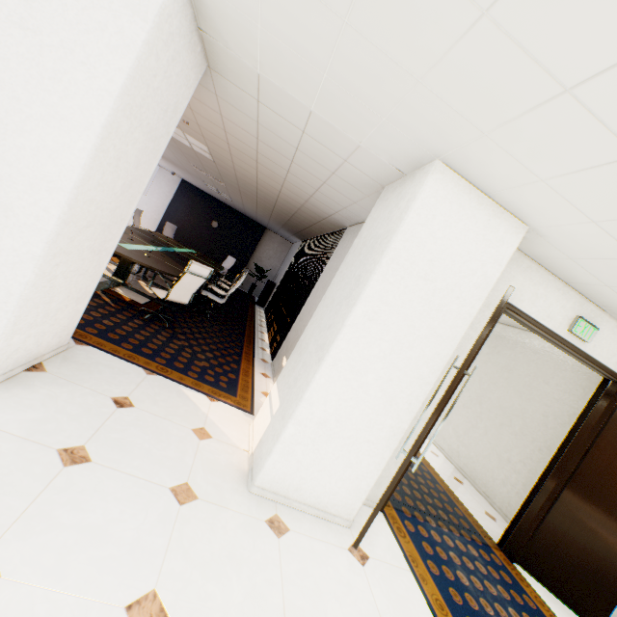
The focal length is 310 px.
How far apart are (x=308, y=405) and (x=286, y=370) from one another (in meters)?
0.80

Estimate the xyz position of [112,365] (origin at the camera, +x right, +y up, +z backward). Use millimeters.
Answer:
(-2016, -589, -3170)

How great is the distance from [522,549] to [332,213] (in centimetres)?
533

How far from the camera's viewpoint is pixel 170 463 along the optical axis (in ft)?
7.76

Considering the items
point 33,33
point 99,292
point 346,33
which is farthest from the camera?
point 99,292

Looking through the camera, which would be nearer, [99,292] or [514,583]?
[514,583]

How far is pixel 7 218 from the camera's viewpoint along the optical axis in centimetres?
194

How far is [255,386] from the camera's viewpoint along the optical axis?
15.1ft

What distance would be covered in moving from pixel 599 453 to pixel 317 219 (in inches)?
221

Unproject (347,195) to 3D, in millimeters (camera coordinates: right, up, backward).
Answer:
(523, 1518, -4133)

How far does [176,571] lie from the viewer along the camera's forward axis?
1683mm

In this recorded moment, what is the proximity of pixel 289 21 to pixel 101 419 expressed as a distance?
303cm

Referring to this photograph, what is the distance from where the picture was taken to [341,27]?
166 centimetres

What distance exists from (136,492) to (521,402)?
6.02m

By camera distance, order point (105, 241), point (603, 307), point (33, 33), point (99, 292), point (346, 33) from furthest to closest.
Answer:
point (99, 292)
point (603, 307)
point (105, 241)
point (33, 33)
point (346, 33)

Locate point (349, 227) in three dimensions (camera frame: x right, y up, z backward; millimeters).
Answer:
(755, 1502, -5688)

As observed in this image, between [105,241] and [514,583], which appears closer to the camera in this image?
[105,241]

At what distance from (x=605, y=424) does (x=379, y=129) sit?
163 inches

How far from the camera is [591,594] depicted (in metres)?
3.30

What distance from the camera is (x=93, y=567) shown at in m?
1.50

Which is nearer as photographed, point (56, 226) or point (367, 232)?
point (56, 226)

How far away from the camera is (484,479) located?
5402 mm

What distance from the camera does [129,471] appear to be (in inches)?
83.0
